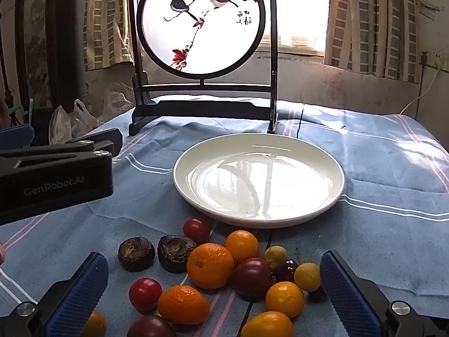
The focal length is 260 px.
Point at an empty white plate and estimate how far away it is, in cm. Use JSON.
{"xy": [259, 183], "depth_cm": 40.1}
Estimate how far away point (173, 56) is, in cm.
57.4
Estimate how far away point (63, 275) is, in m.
0.25
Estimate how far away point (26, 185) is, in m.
0.09
